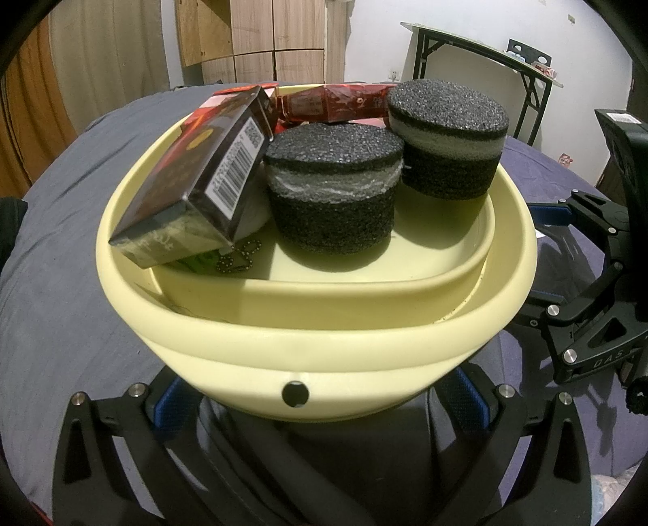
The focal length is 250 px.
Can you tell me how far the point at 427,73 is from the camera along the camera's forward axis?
118.3cm

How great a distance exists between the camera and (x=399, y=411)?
8.1cm

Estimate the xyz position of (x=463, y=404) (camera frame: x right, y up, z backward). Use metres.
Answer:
(0.049, -0.046, -0.064)

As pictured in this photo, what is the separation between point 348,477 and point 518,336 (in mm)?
110

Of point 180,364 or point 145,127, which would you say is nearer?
point 180,364

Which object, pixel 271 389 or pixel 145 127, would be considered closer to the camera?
pixel 271 389

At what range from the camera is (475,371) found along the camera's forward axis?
6.8 cm

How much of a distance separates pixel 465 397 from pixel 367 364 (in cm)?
4.6

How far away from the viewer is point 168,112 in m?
0.272

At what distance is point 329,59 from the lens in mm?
1159

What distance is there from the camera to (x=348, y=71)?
1.411 m

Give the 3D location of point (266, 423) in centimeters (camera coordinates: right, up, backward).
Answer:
(-1.9, -5.9, -7.9)

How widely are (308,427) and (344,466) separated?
2.2cm

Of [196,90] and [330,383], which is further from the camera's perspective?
[196,90]

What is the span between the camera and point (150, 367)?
90 mm

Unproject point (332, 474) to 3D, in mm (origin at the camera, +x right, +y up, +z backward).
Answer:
(6, -76, -67)

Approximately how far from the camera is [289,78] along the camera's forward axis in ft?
4.136

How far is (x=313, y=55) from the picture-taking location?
43.46 inches

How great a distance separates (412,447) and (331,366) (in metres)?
0.064

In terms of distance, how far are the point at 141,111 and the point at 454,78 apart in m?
1.810
